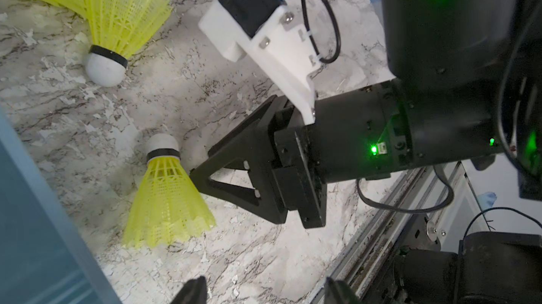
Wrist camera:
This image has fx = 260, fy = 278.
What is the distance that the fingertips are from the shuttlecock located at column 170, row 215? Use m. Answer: 0.103m.
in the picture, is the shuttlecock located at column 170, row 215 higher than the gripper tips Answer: Yes.
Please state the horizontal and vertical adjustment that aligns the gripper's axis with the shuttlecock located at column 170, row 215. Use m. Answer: Left 0.064m, down 0.032m.
